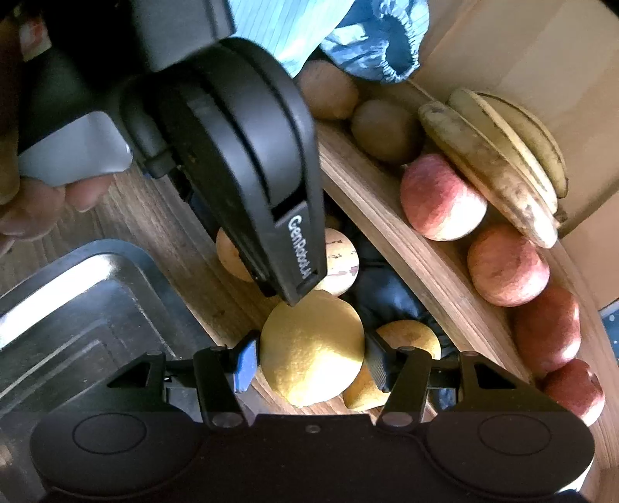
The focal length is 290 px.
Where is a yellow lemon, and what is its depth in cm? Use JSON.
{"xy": [311, 352], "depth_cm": 12.0}
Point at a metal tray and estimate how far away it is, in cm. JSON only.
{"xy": [65, 317], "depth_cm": 12.7}
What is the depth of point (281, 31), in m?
0.158
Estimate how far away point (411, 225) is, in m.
0.206
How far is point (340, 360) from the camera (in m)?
0.122
